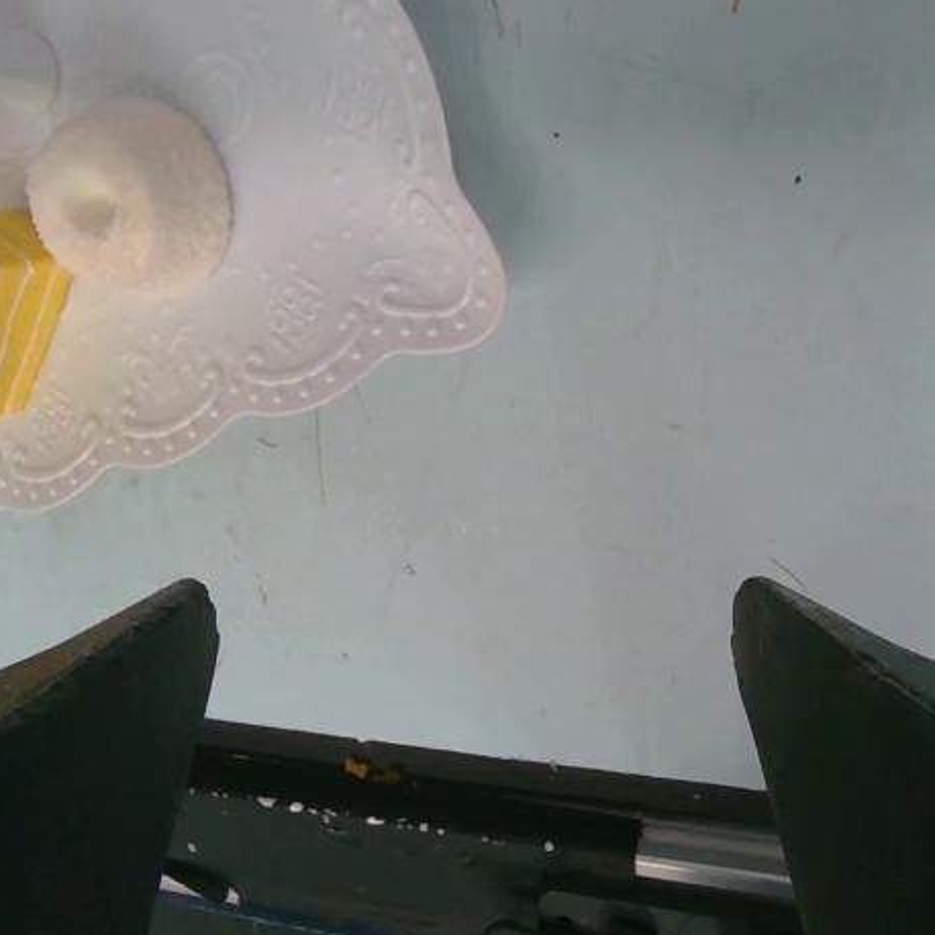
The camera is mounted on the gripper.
More than 13 centimeters wide: is that true of the donut at (125, 174)?
(1) No
(2) Yes
Answer: (1) No
what depth is the donut at (125, 174) at
(1) 23.8 centimeters
(2) 45.3 centimeters
Answer: (1) 23.8 centimeters
